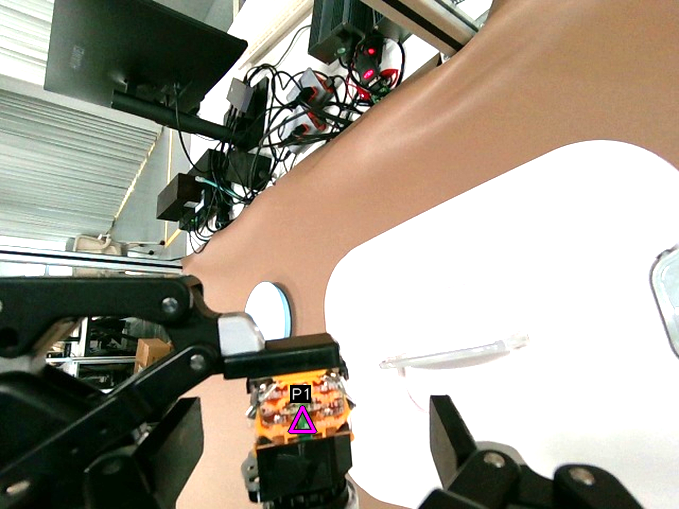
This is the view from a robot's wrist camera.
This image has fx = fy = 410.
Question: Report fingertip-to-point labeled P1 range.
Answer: Roughly 3.7 cm.

